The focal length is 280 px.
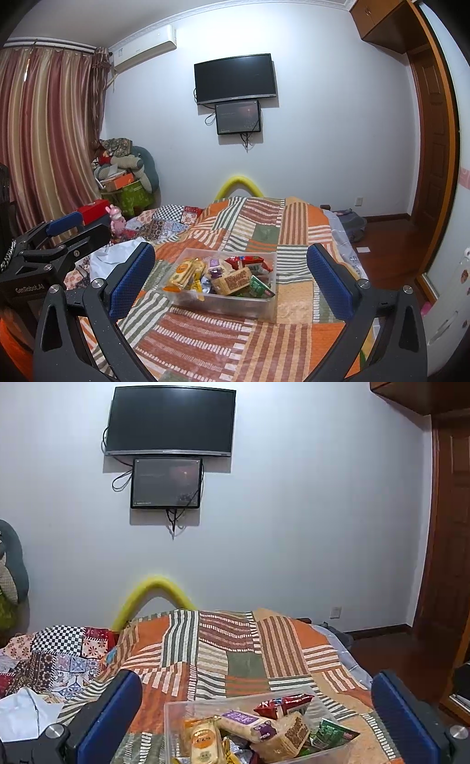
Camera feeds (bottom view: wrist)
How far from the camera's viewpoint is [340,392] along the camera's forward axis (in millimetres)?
1637

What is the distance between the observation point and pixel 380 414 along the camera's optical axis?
1739 millimetres

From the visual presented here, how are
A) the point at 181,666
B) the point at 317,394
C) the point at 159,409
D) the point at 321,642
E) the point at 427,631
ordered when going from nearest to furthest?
1. the point at 181,666
2. the point at 321,642
3. the point at 159,409
4. the point at 317,394
5. the point at 427,631

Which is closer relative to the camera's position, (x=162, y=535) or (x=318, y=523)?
(x=162, y=535)

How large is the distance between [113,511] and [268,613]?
1.107 m

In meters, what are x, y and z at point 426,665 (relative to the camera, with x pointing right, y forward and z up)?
(1.435, 1.665, -0.677)

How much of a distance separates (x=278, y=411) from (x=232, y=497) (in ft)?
2.160

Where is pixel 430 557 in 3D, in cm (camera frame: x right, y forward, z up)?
(164.0, 195.4, 16.0)

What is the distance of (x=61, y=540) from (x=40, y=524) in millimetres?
188

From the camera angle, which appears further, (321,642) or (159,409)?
(159,409)

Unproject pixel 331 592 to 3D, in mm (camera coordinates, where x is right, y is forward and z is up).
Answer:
(708, 1977, -143)

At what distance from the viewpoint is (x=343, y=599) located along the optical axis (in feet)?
6.620

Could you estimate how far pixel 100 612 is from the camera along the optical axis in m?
1.610

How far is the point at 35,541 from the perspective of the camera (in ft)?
4.641

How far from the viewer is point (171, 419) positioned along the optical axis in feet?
4.596

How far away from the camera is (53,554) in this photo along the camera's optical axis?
1.464 meters

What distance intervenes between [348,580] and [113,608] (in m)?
1.659

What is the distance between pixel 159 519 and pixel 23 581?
93.6 centimetres

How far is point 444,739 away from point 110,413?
5.821 feet

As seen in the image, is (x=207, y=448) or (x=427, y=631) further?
(x=427, y=631)

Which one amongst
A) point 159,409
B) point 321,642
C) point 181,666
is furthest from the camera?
point 159,409

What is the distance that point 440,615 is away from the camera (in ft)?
5.967

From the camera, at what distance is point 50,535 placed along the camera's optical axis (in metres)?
1.435
